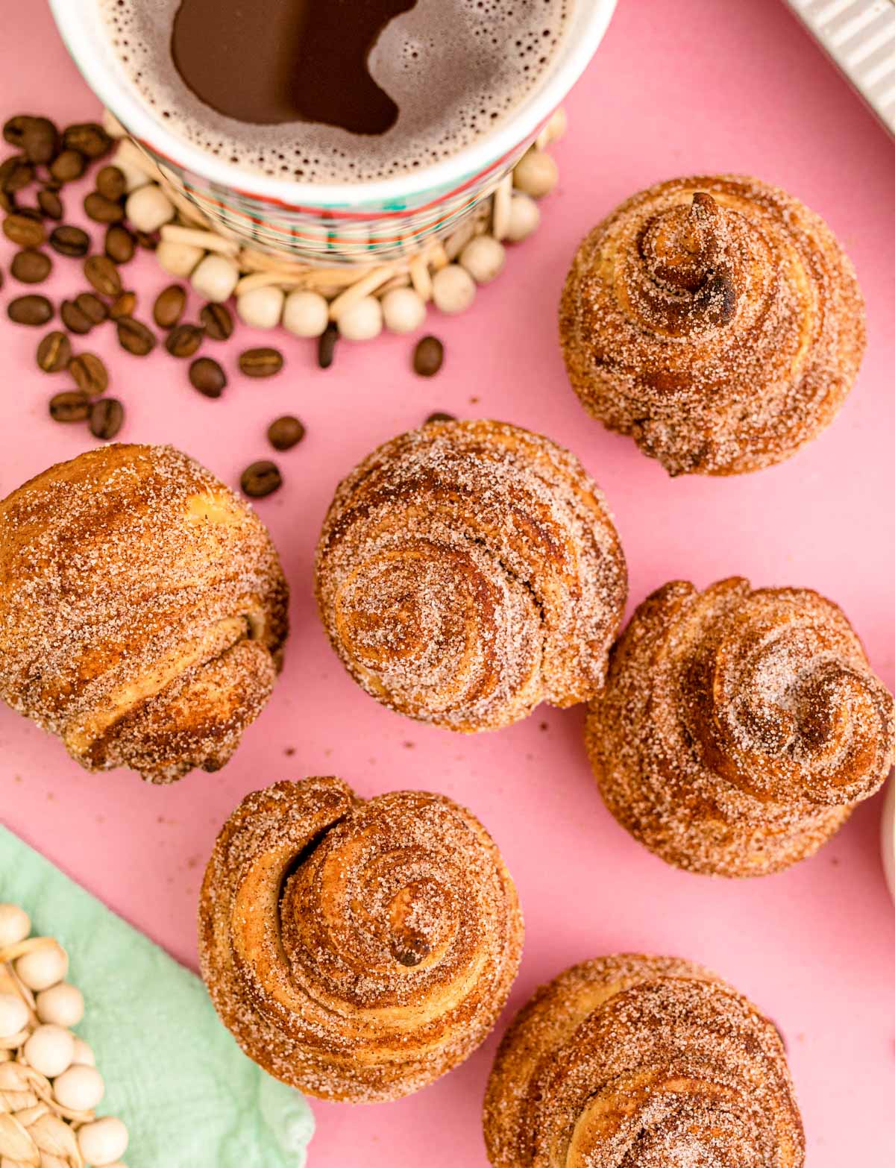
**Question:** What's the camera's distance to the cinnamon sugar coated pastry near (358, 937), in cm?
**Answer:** 40.2 cm.

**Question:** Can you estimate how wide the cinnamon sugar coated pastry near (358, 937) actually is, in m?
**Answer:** 0.078 m.

